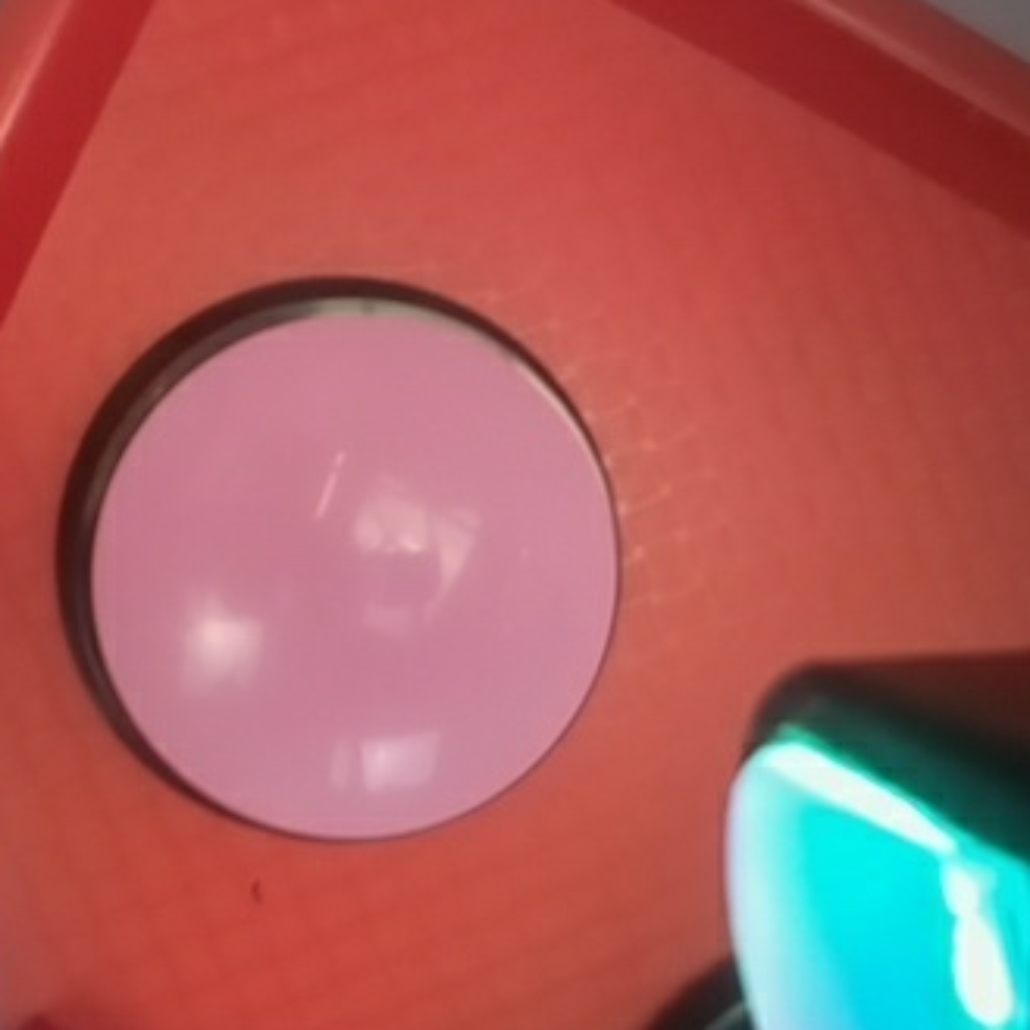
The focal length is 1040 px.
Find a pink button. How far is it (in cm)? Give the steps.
Pixel: (358, 536)
Opposite edges: (352, 302), (352, 837)
Apparent size = 837 − 302 = 535 px
Actual size ≈ 7.1 cm
Distance = focal length × actual size / apparent size = 1040 × 7.1 / 535 = 13.8 cm
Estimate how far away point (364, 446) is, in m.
0.136
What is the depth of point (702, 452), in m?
0.176
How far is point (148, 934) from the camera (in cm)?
16.5
